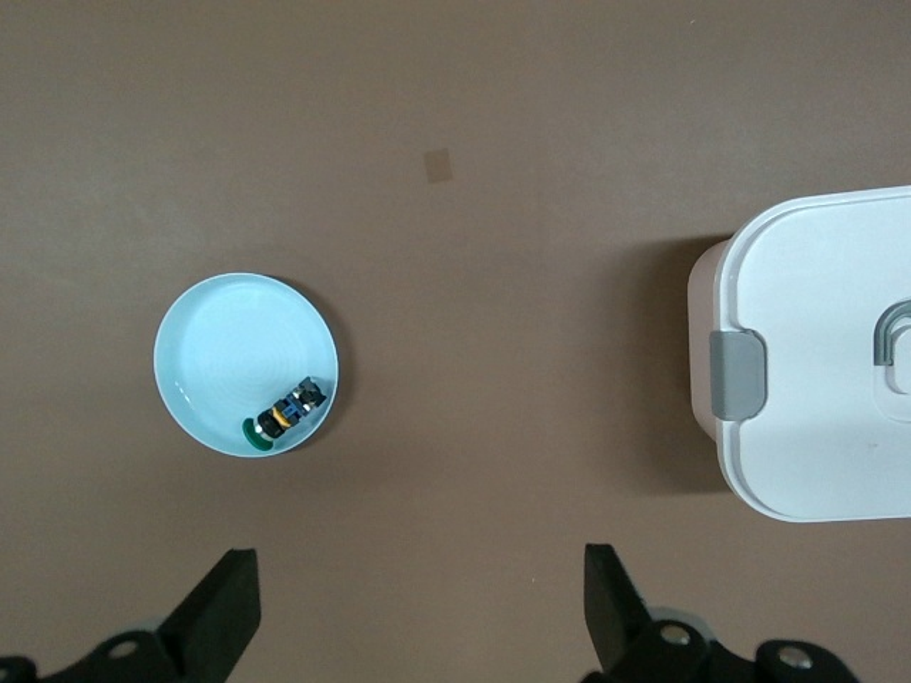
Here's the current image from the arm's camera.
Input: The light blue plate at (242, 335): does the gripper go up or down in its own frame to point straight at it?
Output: up
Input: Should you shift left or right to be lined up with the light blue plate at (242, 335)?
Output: left
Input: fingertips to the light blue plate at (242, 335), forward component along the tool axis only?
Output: 39.2cm
